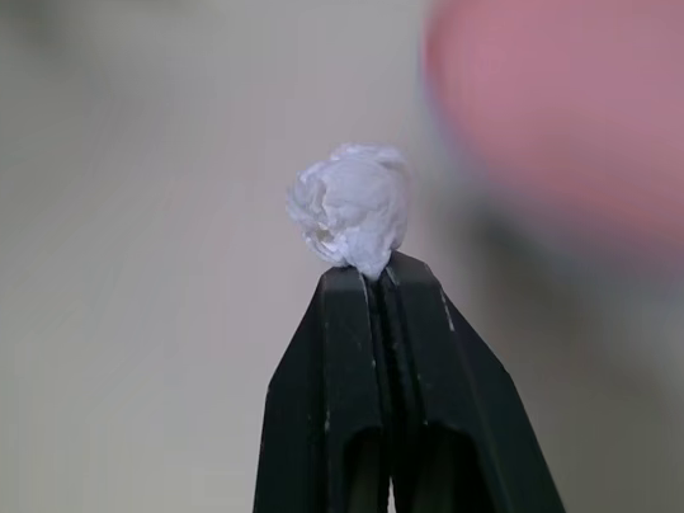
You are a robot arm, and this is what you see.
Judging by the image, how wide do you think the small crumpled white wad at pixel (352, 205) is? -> 0.023 meters
